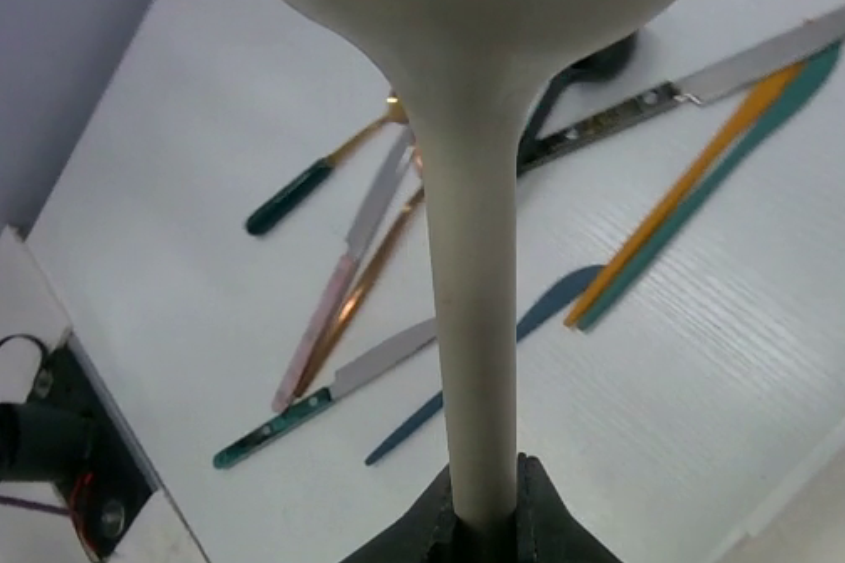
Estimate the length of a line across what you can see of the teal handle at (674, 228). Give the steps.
True span ≈ 17.8 cm
Edges: (583, 329), (839, 47)
Span in pixels = √((839 - 583)² + (329 - 47)²) = 381 px
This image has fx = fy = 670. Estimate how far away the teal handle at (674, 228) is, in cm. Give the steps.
Distance from the camera = focal length · true span / span in pixels = 670 · 17.8 / 381 = 31.3 cm
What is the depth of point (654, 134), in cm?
34.5
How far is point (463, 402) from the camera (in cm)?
9.6
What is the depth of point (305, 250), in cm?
46.0
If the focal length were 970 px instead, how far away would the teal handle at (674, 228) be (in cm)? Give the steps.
Distance from the camera = focal length · true span / span in pixels = 970 · 17.8 / 381 = 45.3 cm
